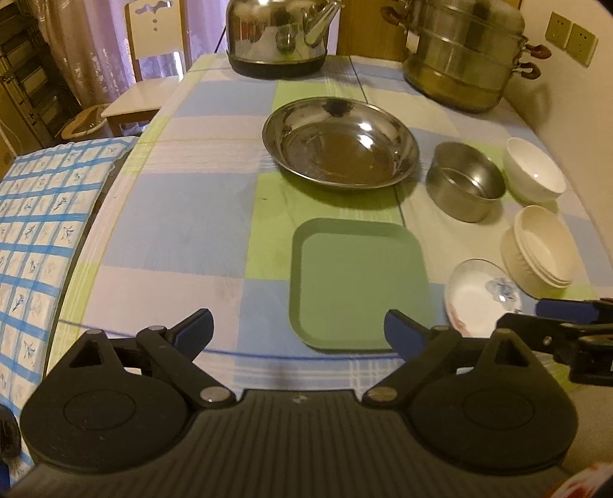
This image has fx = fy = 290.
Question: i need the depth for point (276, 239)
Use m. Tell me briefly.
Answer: In this image, the depth of point (276, 239) is roughly 0.300m.

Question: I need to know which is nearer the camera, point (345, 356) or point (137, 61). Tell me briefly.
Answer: Out of point (345, 356) and point (137, 61), closest to the camera is point (345, 356).

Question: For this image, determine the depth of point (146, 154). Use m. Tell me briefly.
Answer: From the viewpoint of this photo, point (146, 154) is 0.376m away.

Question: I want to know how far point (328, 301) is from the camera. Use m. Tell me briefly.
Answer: The camera sees point (328, 301) at a depth of 0.263m.

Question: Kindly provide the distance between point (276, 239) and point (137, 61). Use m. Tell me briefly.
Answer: The segment joining point (276, 239) and point (137, 61) has a length of 1.670m.

